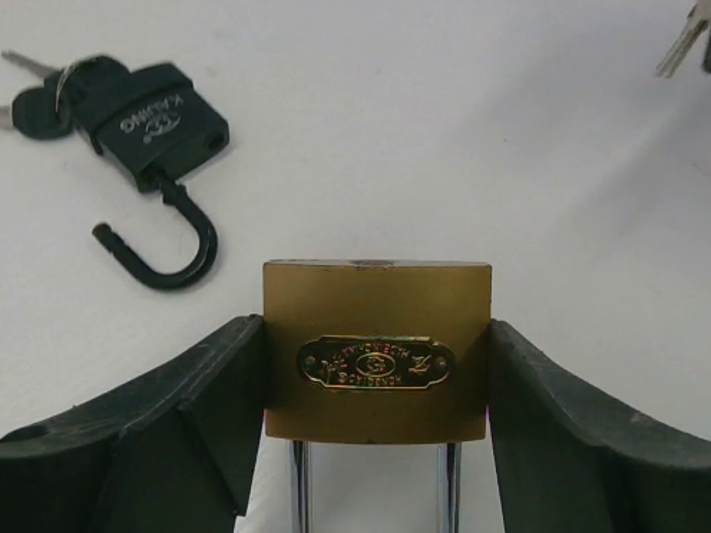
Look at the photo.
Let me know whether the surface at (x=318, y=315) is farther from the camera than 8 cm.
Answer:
Yes
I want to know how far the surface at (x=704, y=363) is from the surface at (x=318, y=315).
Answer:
Looks like 21.1 cm.
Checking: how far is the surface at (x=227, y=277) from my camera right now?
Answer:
Looks like 25.9 cm.
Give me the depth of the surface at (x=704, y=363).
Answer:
I'd say 25.2 cm.
